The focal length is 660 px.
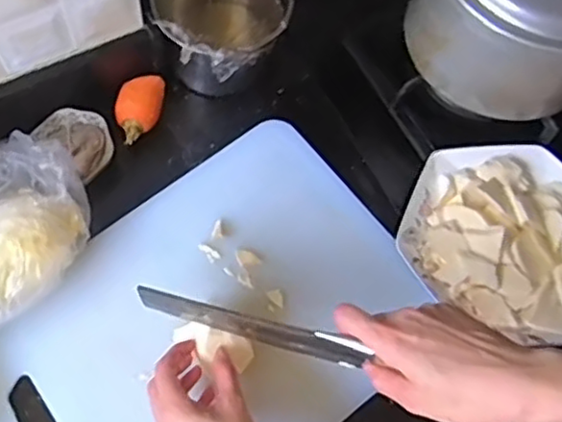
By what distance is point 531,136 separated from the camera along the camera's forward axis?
0.746 meters

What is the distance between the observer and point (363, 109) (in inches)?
31.89

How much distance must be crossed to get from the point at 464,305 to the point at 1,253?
1.485ft

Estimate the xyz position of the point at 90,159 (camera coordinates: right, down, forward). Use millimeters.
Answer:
(-210, -57, 697)

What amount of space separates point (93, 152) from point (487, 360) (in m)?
0.446

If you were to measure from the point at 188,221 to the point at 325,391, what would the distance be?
21.6 cm

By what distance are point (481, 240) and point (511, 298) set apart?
0.203 ft

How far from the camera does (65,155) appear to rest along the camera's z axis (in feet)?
2.100

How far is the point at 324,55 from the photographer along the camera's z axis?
802 mm

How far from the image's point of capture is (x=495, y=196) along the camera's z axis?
2.304ft

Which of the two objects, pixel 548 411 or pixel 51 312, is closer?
pixel 548 411

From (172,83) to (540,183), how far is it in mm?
426

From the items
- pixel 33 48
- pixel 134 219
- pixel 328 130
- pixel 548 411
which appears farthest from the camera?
pixel 328 130

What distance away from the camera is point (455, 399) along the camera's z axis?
45.9 centimetres

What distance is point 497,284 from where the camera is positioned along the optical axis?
68.1 centimetres

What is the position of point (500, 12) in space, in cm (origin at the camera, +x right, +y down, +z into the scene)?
(18.2, -16.8, 57.0)

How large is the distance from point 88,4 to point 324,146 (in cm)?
31.0

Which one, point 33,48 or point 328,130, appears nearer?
point 33,48

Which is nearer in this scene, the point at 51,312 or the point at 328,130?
the point at 51,312

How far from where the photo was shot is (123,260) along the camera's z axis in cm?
67.4

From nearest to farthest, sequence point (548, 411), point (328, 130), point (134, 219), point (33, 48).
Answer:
1. point (548, 411)
2. point (33, 48)
3. point (134, 219)
4. point (328, 130)

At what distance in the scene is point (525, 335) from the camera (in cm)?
67.5

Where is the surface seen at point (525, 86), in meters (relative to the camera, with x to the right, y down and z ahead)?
(0.227, -0.119, 0.651)
